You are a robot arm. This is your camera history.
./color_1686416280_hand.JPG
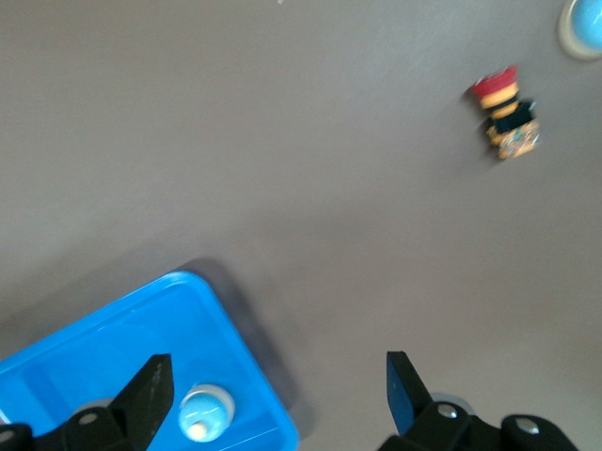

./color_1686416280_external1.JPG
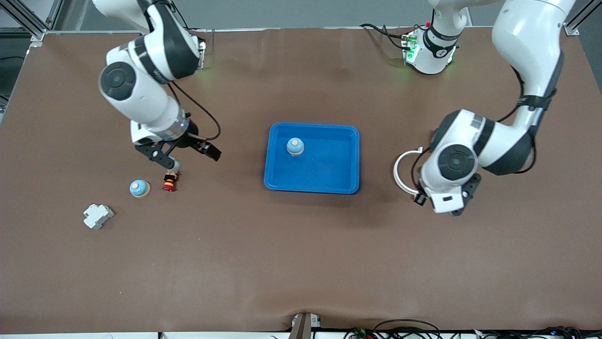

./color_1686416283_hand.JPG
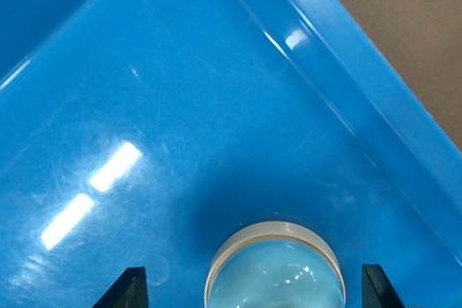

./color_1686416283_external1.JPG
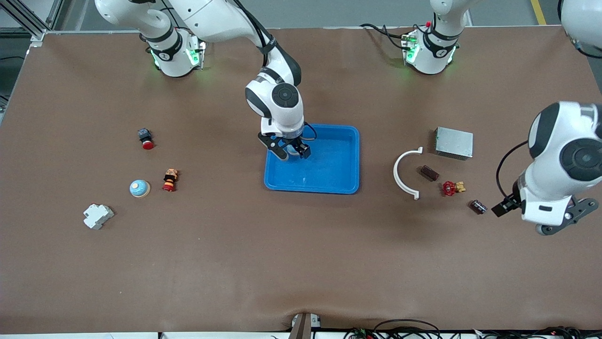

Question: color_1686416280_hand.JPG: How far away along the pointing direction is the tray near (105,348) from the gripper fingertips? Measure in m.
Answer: 0.27 m.

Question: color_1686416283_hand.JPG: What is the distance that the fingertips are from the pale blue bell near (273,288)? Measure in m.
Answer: 0.02 m.

